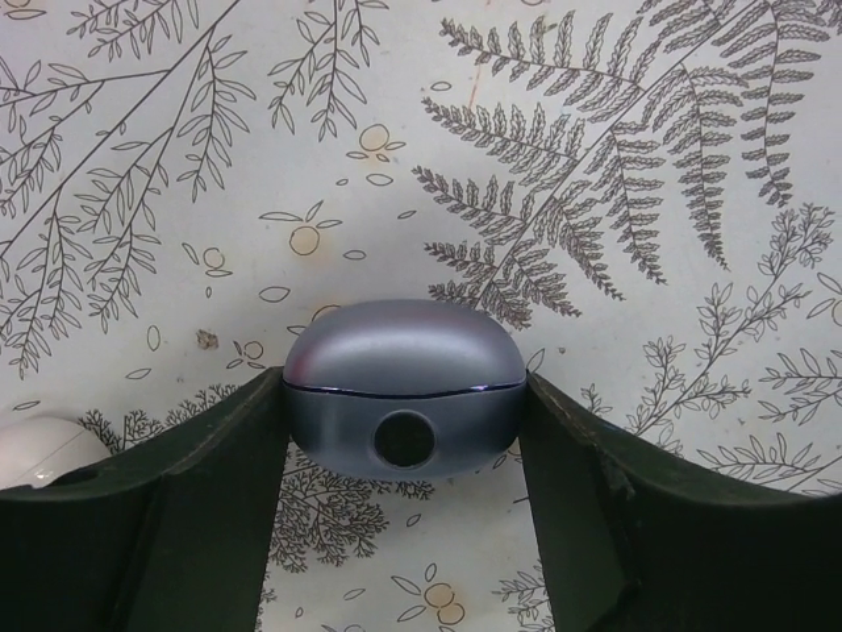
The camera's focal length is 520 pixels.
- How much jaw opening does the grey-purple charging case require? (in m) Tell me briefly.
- To grasp the grey-purple charging case, the gripper must open about 0.060 m.
